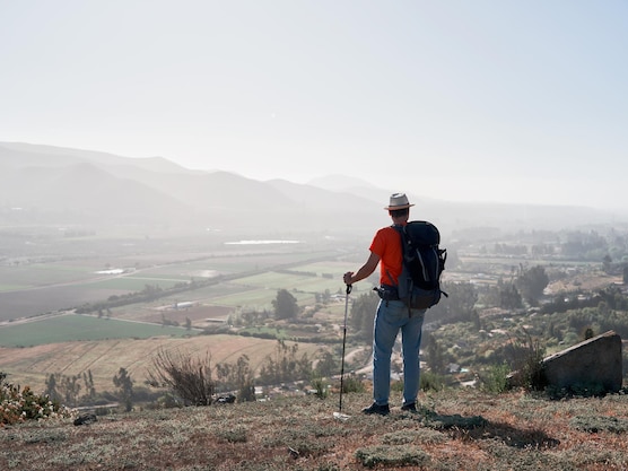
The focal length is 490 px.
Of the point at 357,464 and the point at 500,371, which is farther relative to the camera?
the point at 500,371

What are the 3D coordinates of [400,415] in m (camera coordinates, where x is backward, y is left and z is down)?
(-5.94, -1.05, 2.18)

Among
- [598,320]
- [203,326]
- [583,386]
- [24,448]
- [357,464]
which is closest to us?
[357,464]

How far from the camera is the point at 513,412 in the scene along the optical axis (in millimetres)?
6091

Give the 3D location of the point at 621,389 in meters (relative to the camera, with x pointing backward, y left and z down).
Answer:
(-7.32, -4.58, 2.29)

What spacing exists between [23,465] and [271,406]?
12.0ft

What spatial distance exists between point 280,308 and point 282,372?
24845mm

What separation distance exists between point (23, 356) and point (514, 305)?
54.7 meters

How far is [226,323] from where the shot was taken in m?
55.6

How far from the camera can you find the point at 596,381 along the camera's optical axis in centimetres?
731

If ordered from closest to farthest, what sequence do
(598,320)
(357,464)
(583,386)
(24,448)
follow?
(357,464) < (24,448) < (583,386) < (598,320)

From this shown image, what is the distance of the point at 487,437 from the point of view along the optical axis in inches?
194

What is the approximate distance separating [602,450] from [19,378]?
127ft

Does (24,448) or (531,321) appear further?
(531,321)

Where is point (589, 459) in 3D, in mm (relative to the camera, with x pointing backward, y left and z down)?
(-4053, -2267, 1846)

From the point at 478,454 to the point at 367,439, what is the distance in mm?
1135

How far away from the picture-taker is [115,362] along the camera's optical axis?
38875 mm

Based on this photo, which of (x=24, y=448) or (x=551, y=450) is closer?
(x=551, y=450)

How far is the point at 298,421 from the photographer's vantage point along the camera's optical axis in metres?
6.05

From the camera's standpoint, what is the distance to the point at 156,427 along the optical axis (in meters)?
6.19

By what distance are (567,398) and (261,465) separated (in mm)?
4842

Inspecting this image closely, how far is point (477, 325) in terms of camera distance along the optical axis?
5095cm

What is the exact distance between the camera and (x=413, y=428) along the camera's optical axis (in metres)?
5.38
